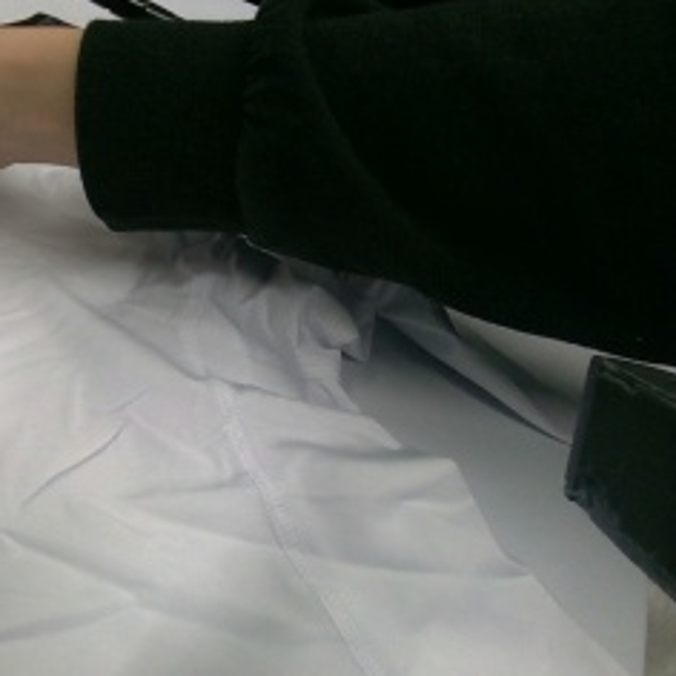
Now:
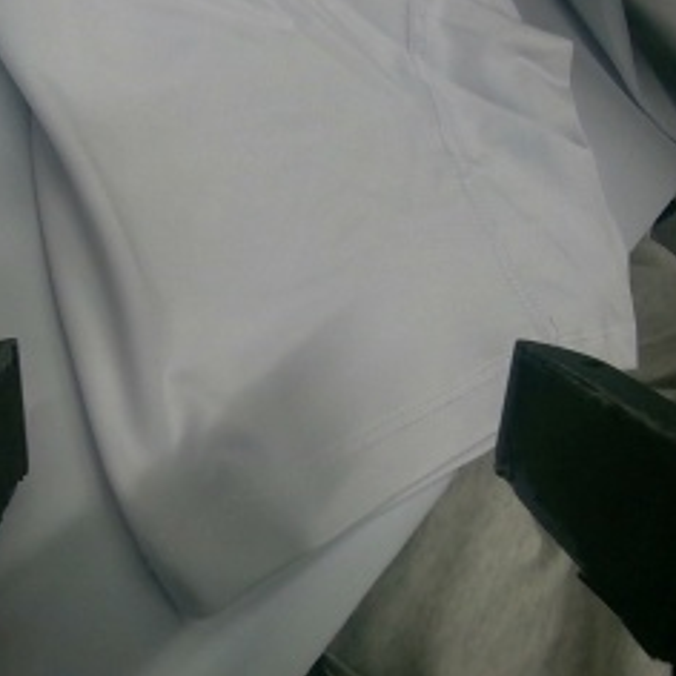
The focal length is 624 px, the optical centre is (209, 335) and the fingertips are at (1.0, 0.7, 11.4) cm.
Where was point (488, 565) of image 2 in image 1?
out of view
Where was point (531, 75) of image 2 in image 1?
[425, 517]
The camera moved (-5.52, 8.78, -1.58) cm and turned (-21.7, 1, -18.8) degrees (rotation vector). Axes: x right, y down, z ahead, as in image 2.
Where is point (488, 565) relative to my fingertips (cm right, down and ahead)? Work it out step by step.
Same point in image 1: out of view, so can't triangulate
Depth by eye ≈ 23.8 cm
Right of the camera = (x − centre x) × depth / focal length = (488 − 209) × 23.8 / 624 = 10.6 cm
Down from the camera = (y − centre y) × depth / focal length = (565 − 335) × 23.8 / 624 = 8.8 cm
From the fingertips = (right, down, depth) − fingertips = (10.6, 8.8, 23.8) − (1.0, 0.7, 11.4) = (9.6, 8.1, 12.4) cm
Between the fingers? no
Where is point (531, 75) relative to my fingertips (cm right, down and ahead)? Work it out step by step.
Same point in image 1: (425, 517)
Lens distortion: small
Without the rotation = (425, 517) rotated by (21.7, -1, 18.8) degrees = (373, 334)
Shift in y = 334 − 75 = 259 px
Pixels from centre = 334 − 335 = -1 px
Depth = (focal length × move down − pixels from centre × move ahead) / shift = (624 × 8.78 − (-1) × (-1.58)) / 259 = (5478.72 − 1.58) / 259 = 5477.14 / 259 = 21.1 cm
Right of the camera = (x − centre x) × depth / focal length = (531 − 209) × 21.1 / 624 = 10.9 cm
Down from the camera = (y − centre y) × depth / focal length = (75 − 335) × 21.1 / 624 = -8.8 cm
From the fingertips = (right, down, depth) − fingertips = (10.9, -8.8, 21.1) − (1.0, 0.7, 11.4) = (9.9, -9.5, 9.7) cm
Between the fingers? no
